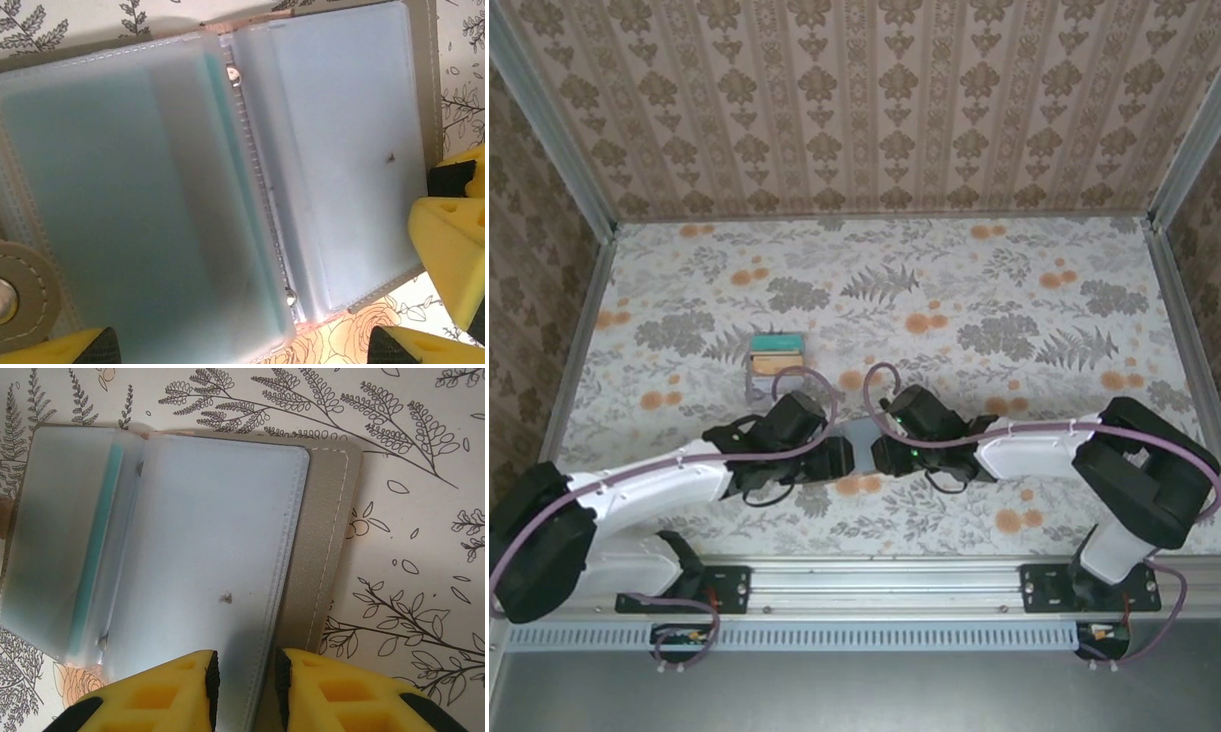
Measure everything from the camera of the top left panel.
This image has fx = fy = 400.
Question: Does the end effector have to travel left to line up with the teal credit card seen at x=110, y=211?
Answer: Yes.

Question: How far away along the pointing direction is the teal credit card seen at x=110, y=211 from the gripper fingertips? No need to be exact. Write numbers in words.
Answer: Eighteen millimetres.

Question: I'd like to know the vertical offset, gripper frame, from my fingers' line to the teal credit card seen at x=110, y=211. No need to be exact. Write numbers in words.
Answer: Up by twenty-six millimetres.

